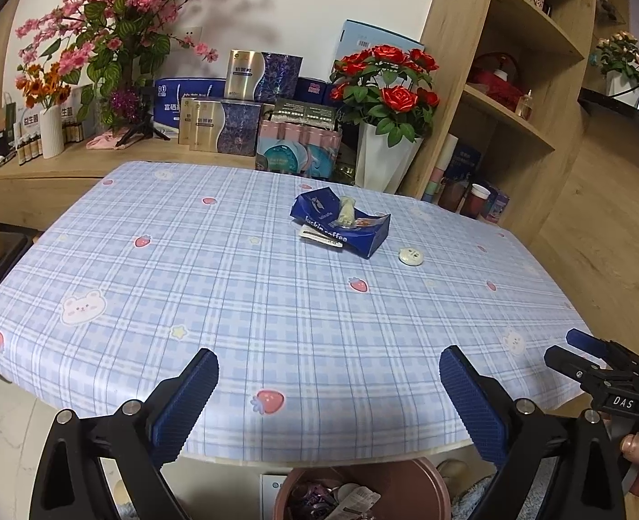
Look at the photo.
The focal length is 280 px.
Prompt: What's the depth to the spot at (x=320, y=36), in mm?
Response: 723 millimetres

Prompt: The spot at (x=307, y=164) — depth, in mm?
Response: 659 millimetres

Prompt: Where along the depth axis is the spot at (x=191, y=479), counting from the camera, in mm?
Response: 451 millimetres

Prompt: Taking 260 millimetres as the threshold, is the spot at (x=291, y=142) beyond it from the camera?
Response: yes

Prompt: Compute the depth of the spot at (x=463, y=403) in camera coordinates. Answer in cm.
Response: 8.0 centimetres

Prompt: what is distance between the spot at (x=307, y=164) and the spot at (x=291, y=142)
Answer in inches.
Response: 2.7 inches

